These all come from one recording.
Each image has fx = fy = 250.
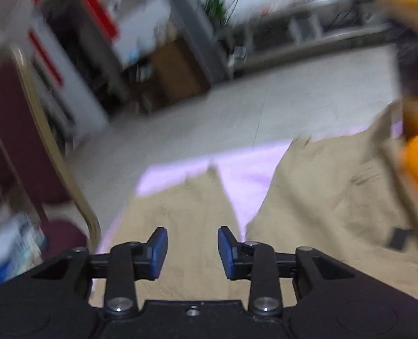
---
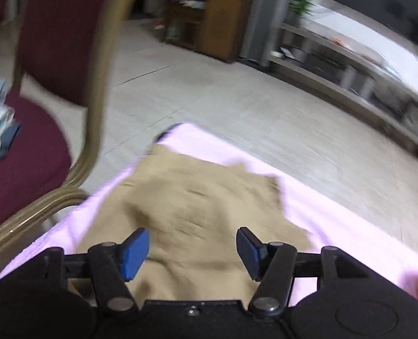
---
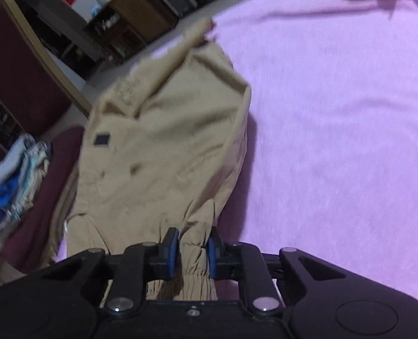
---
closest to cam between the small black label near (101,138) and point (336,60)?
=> point (336,60)
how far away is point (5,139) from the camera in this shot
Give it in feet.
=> 13.2 feet
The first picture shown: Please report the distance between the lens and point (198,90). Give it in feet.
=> 7.5 feet
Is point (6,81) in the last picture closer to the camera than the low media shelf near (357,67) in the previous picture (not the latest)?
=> yes
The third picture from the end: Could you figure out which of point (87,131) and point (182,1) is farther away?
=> point (87,131)
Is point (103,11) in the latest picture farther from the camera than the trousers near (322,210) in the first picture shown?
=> yes
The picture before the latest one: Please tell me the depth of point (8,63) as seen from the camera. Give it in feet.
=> 4.8 feet
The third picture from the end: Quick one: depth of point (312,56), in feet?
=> 6.5 feet
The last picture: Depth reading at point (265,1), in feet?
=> 1.4 feet
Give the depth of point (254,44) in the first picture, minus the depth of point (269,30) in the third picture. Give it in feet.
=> 5.6 feet
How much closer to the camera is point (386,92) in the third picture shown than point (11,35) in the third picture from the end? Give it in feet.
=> 8.4 feet
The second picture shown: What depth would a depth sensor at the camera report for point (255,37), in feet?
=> 6.4 feet
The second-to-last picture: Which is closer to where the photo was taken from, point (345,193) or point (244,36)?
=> point (345,193)
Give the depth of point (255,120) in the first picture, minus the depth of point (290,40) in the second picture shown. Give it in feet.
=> -1.2 feet
